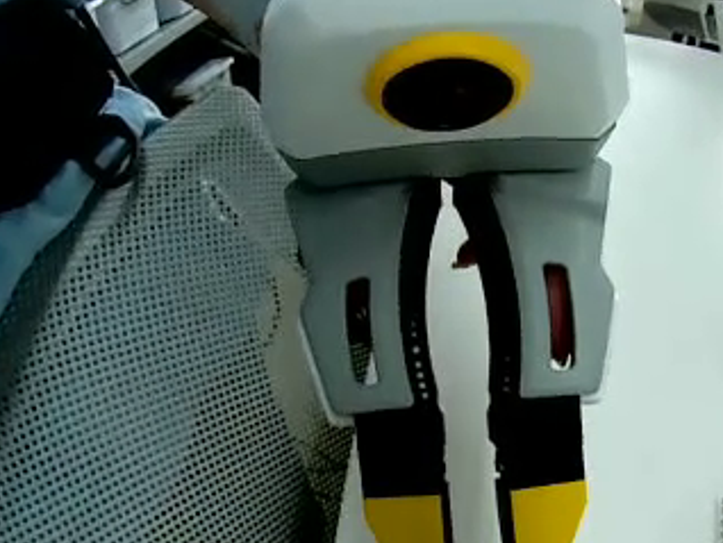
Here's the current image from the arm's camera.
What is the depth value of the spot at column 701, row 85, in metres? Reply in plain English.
The camera is 0.467 meters from the spot at column 701, row 85.
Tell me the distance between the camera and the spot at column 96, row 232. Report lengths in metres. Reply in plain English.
Estimated at 0.191 meters.
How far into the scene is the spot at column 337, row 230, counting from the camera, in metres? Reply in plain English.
Depth: 0.124 meters.
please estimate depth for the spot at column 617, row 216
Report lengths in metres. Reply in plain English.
I'd estimate 0.312 meters.
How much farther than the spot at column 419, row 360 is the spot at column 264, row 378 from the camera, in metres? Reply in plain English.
Around 0.129 meters, I think.
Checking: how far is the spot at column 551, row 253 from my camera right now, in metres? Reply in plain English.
Depth: 0.112 meters.
